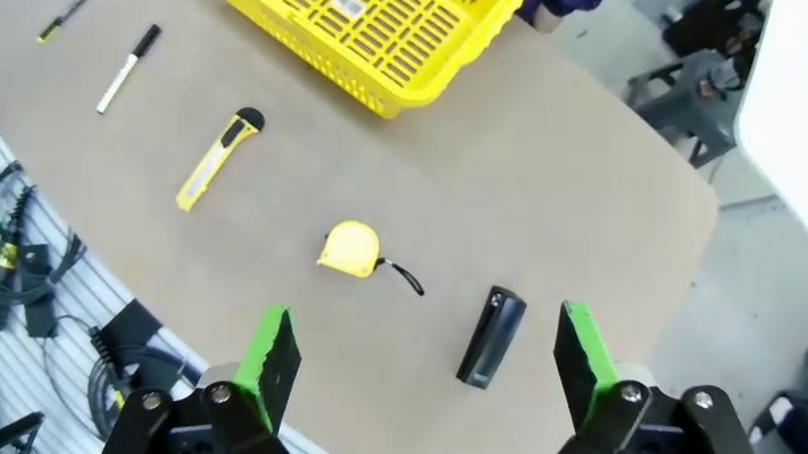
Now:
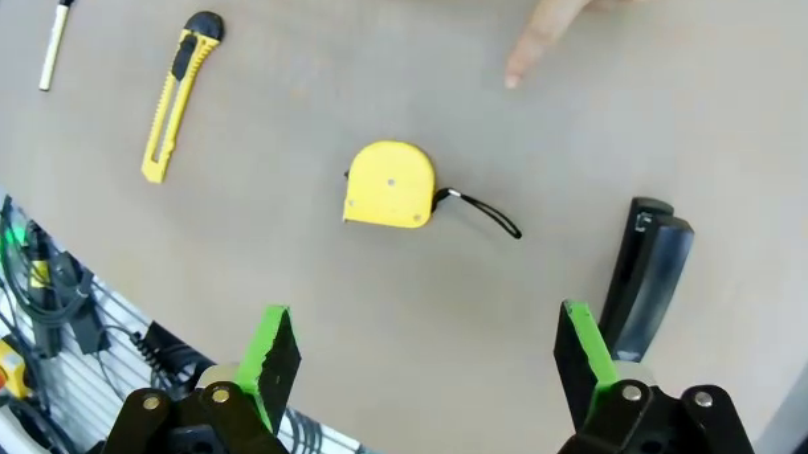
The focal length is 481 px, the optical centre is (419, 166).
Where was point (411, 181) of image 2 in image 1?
[365, 248]
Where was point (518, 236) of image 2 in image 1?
[421, 294]
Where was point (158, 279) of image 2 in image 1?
[162, 279]
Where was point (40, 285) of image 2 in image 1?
[7, 265]
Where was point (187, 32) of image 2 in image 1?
[238, 117]
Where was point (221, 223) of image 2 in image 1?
[228, 249]
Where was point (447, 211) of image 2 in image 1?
[380, 273]
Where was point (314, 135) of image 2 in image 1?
[308, 208]
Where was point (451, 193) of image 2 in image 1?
[386, 261]
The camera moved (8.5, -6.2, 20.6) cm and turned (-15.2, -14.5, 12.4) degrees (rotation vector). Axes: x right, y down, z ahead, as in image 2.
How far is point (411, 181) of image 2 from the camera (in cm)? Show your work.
Match in image 1: (365, 248)
Lens distortion: small
Corrected for the turn = (365, 248) rotated by (15.2, 14.5, -12.4) degrees = (492, 116)
Parallax in x = 492 - 411 = 81 px
Pixels from centre = 492 - 419 = 73 px
Depth = (focal length · move right - pixels from centre · move ahead) / parallax = (481 · 8.5 - 73 · 20.6) / 81 = (4088.5 - 1503.8) / 81 = 2584.7 / 81 = 31.9 cm
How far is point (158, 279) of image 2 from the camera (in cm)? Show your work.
Match in image 1: (162, 279)
Lens distortion: too large to triangulate
Estimated depth ≈ 37.1 cm
